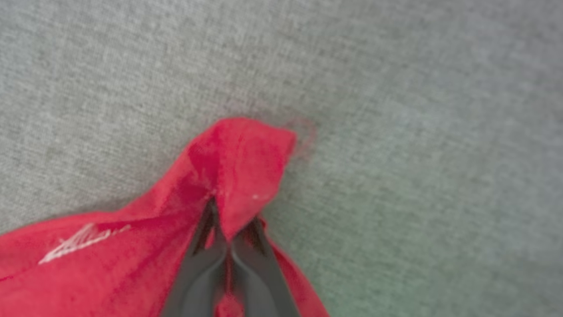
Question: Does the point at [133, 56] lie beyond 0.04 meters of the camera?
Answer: yes

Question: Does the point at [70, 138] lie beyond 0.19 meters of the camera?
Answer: no

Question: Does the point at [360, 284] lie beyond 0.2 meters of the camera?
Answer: no

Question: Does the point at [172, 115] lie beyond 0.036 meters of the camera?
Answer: yes

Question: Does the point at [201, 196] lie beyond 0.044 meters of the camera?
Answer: yes

